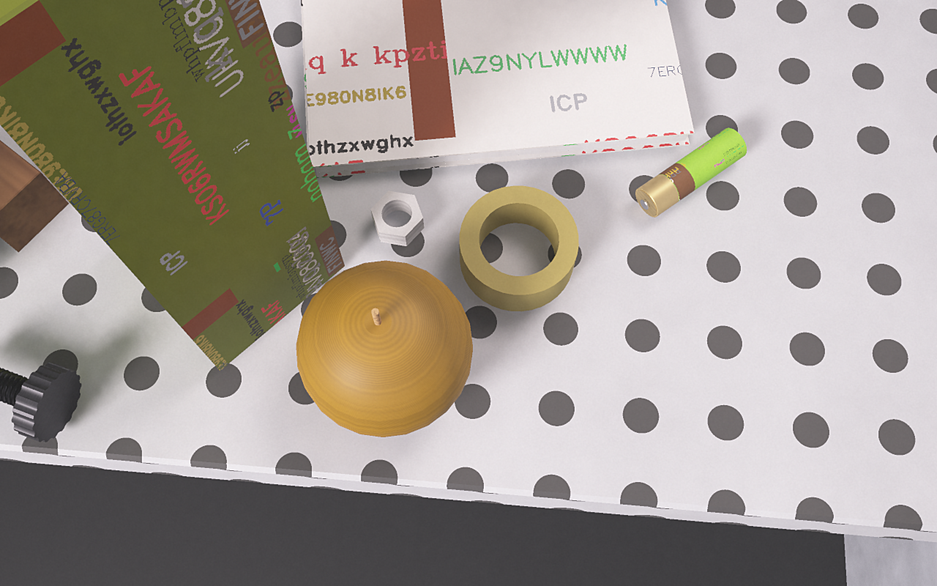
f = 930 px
* **range to the battery at (691, 172):** 386 mm
* **dist the nut at (397, 204) to the battery at (691, 172):** 124 mm
* **the nut at (397, 204) camera depth:** 390 mm
* **camera range to the surface at (341, 329):** 315 mm
